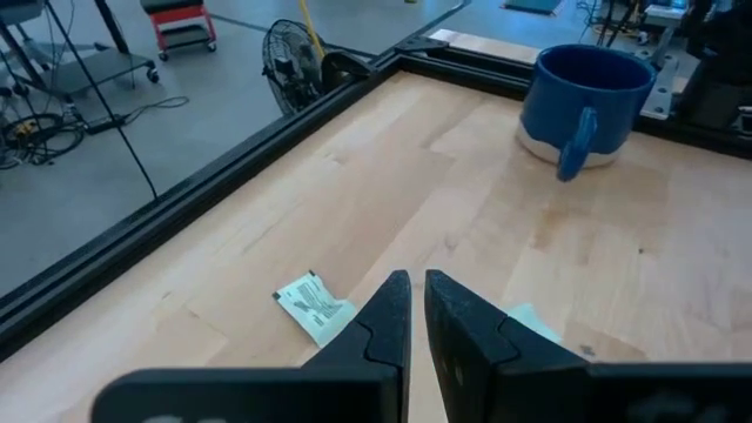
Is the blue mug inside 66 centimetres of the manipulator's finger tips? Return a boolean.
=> True
